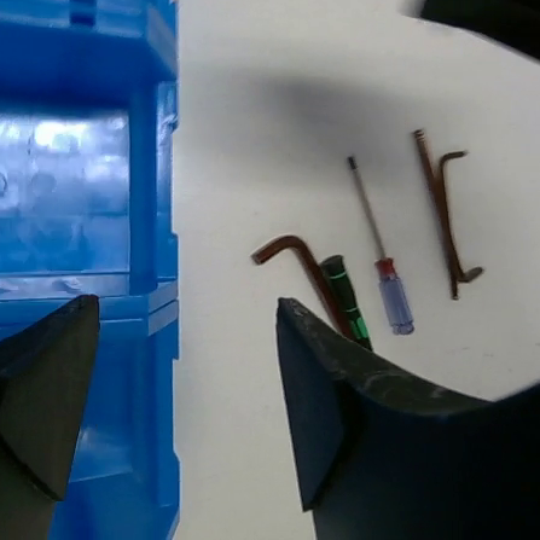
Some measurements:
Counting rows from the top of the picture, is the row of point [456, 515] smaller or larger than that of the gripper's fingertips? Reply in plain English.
The row number is larger for point [456, 515].

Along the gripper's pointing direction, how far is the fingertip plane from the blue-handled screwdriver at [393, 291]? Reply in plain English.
That'd be 0.168 metres.

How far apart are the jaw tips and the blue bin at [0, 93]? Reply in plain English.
The blue bin at [0, 93] is 0.246 metres away.

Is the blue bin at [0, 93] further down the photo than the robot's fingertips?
No.

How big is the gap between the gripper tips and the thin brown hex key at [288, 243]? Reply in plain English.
approx 0.263 metres

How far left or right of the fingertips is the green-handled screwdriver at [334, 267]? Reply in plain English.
For the green-handled screwdriver at [334, 267]: 0.117 metres right.

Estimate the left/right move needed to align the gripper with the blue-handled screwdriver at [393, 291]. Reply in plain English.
0.179 metres right or so.

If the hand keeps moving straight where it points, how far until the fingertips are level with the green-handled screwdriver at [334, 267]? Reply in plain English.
Looks like 0.169 metres.

